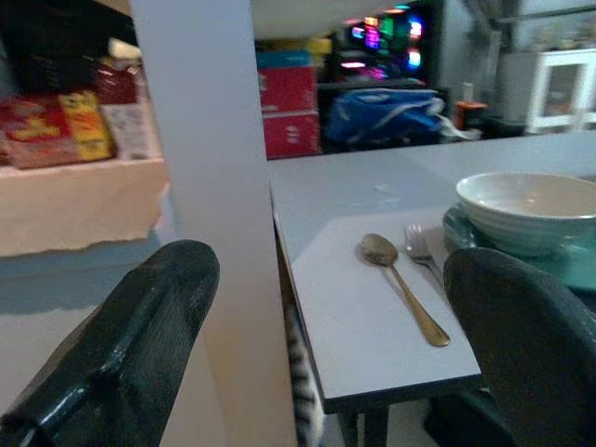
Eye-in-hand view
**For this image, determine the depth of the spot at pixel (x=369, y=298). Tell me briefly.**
14.1 inches from the camera.

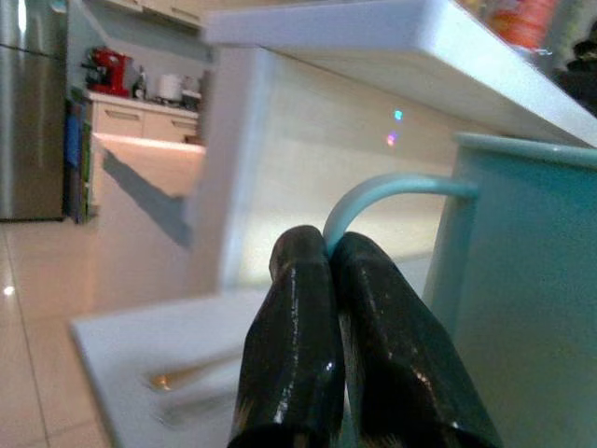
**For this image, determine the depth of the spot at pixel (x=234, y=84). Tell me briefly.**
16.5 inches from the camera.

